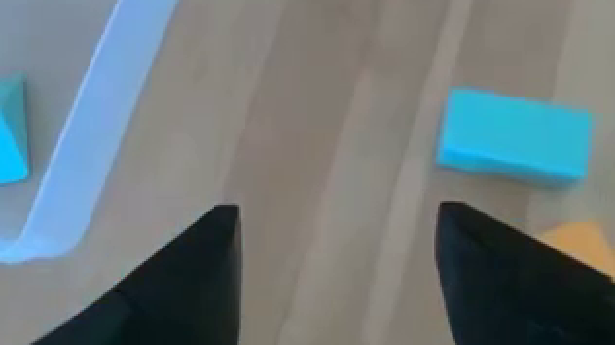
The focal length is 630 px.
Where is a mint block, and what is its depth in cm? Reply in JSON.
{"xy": [516, 137], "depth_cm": 27.9}
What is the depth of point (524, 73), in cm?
31.7
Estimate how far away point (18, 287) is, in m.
0.32
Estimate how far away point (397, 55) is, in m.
0.33
